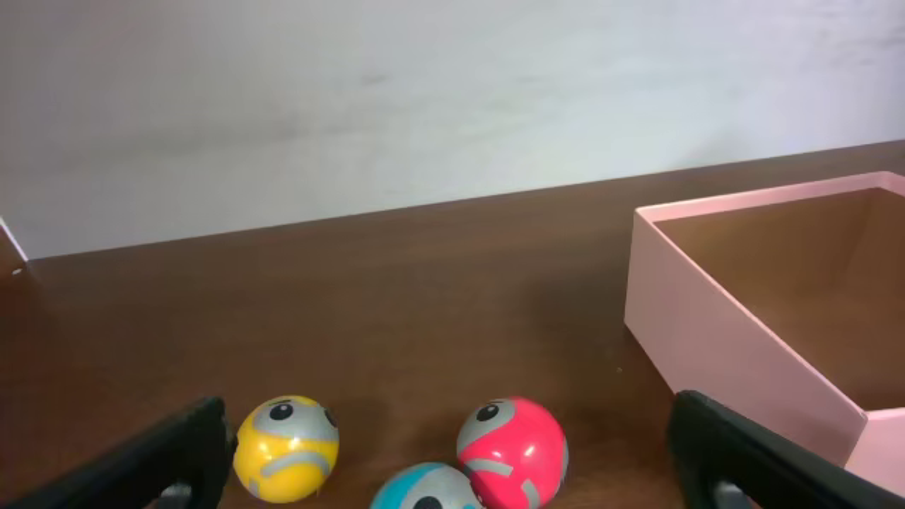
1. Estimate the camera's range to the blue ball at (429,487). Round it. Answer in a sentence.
The range from the camera to the blue ball at (429,487) is 20 centimetres.
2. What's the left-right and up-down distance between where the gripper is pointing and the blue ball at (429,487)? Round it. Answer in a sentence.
In the wrist camera view, aligning the jaws with the blue ball at (429,487) takes a move of 1 centimetre to the left and 11 centimetres down.
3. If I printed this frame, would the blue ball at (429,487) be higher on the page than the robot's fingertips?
No.
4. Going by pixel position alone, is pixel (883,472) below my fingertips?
Yes.
